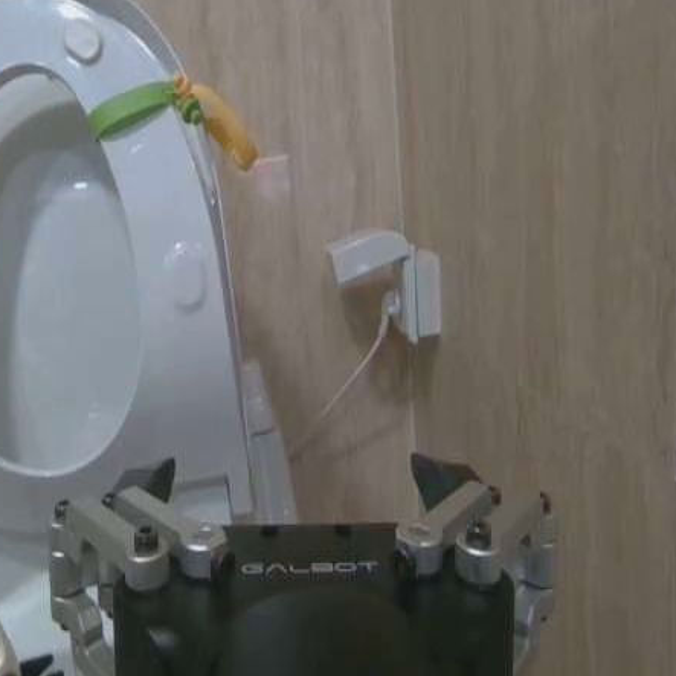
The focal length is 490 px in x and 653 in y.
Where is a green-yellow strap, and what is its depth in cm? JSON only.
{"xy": [135, 106], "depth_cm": 47.6}
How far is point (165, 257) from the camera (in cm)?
46.4
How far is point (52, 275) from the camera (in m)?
0.542
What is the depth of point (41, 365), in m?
0.539
